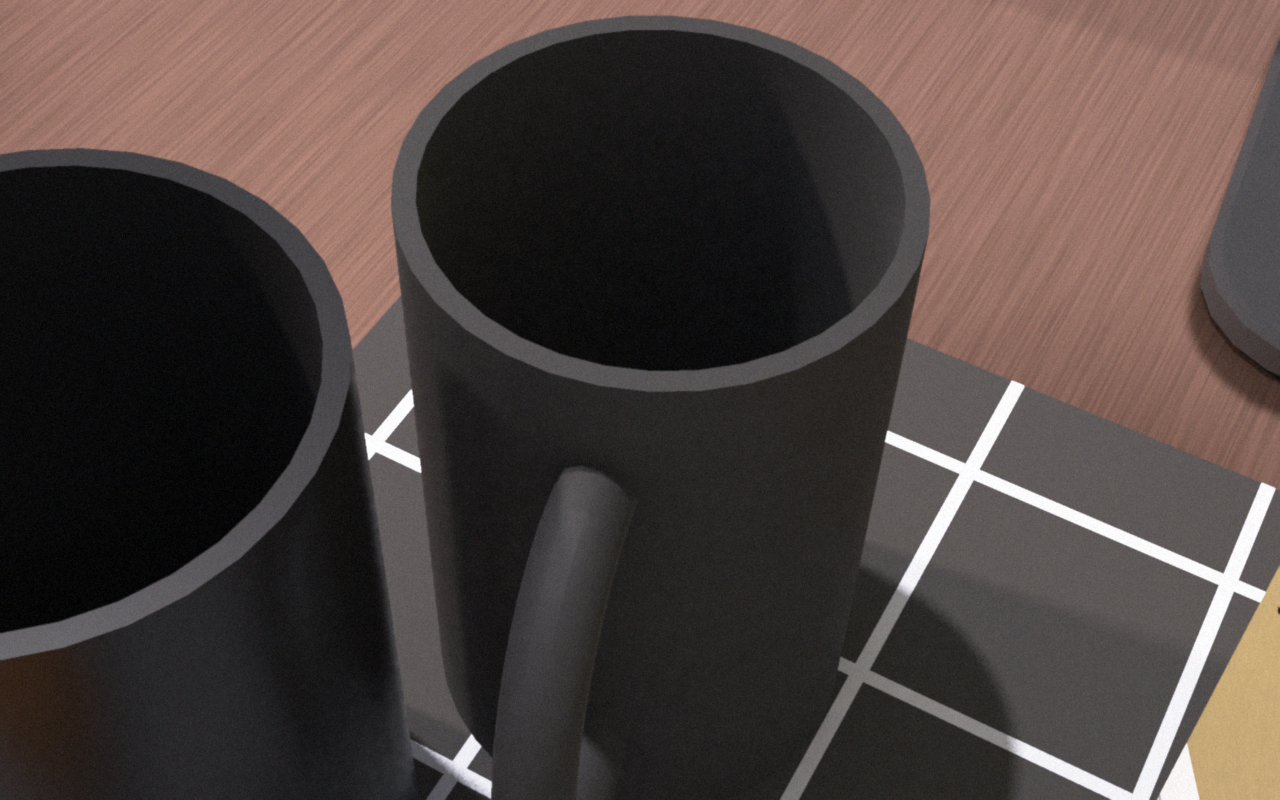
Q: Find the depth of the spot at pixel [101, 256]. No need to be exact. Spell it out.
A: Twenty-two centimetres.
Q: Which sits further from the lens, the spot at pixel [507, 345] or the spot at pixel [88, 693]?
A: The spot at pixel [507, 345].
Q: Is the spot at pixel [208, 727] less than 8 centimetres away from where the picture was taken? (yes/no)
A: No.
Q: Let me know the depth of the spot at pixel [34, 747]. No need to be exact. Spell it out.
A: Eighteen centimetres.
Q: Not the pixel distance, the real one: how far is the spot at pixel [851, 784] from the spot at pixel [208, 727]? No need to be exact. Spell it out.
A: Twelve centimetres.
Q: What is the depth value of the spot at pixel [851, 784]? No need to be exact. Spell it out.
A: Twenty-eight centimetres.
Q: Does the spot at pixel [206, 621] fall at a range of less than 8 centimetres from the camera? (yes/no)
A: No.
